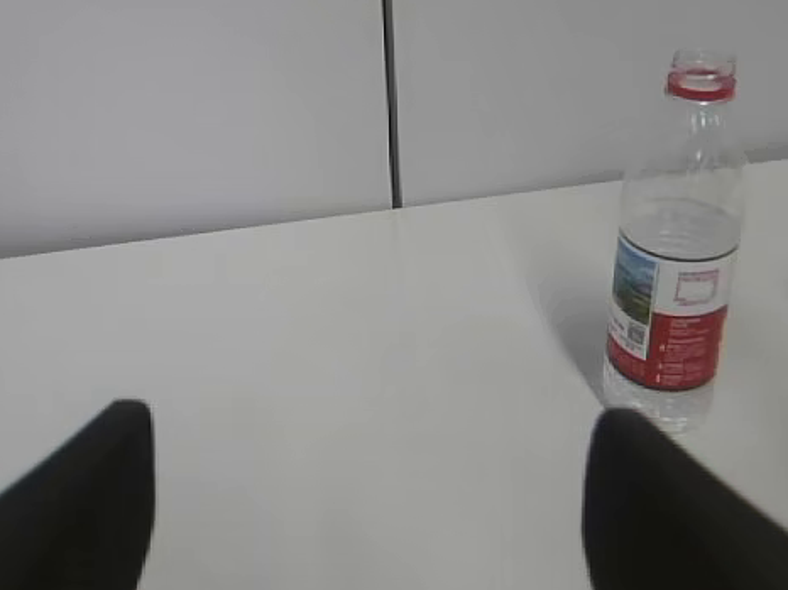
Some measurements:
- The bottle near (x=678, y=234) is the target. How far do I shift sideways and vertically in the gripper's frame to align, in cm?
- It's 15.4 centimeters right and 8.2 centimeters down.
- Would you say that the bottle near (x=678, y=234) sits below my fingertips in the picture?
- No.
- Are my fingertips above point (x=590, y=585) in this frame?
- Yes.
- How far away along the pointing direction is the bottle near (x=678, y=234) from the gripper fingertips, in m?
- 0.286 meters from the fingertips.
